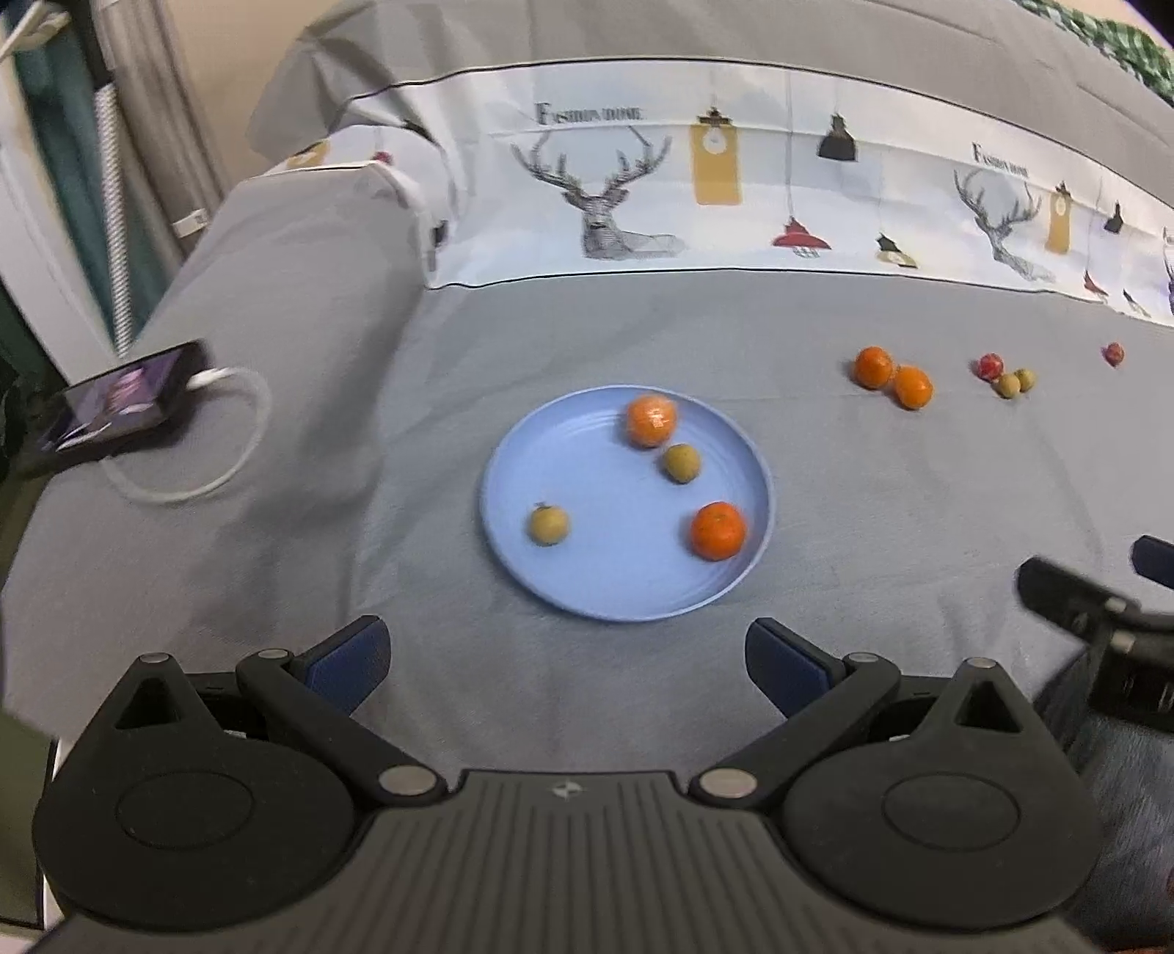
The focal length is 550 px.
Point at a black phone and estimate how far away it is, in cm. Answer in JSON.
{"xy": [136, 405], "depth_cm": 23.4}
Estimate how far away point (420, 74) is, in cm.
49.7
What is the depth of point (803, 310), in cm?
51.9
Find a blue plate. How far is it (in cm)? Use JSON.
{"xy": [625, 564], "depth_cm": 35.6}
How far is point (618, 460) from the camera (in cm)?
40.7
